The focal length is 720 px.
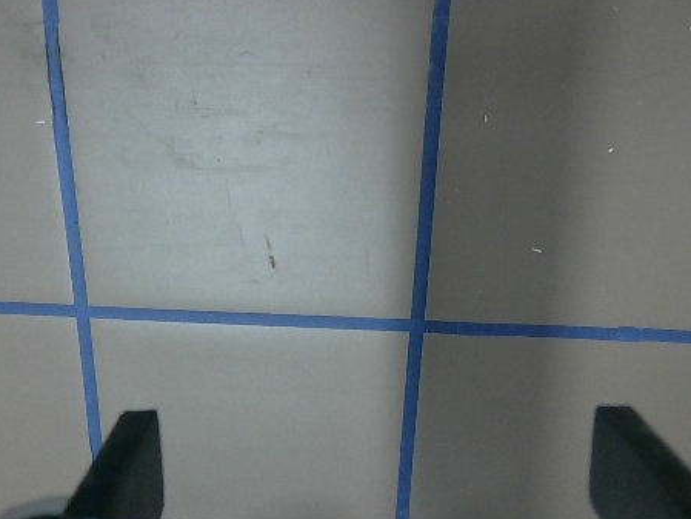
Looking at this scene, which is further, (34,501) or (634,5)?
(34,501)

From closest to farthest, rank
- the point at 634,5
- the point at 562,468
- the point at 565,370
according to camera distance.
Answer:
the point at 634,5
the point at 565,370
the point at 562,468

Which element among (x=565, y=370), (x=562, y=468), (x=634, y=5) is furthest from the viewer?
(x=562, y=468)

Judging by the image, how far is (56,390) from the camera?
1.757ft

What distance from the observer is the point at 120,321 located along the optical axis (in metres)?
0.511

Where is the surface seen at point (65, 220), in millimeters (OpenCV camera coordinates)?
(-190, -26, 482)

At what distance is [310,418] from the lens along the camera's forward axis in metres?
0.538

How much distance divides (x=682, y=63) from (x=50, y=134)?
1.297ft

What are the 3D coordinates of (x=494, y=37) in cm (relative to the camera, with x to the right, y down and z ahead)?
(8.9, -13.2, 42.9)

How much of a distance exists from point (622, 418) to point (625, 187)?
358 millimetres

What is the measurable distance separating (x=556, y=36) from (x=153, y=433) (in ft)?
1.219

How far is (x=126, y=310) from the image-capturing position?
0.507 metres

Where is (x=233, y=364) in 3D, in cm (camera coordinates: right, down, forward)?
(-8.1, 7.6, 52.2)

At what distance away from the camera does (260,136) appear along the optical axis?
1.495ft

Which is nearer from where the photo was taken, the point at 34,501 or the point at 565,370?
the point at 565,370

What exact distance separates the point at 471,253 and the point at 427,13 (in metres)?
0.158

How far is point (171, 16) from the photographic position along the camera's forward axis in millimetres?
429

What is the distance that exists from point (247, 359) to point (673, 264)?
0.298 m

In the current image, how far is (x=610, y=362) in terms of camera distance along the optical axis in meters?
0.511

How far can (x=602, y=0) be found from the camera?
420mm

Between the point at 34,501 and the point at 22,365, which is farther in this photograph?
the point at 34,501

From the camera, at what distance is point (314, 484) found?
1.840 feet

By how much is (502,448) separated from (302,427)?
0.490ft
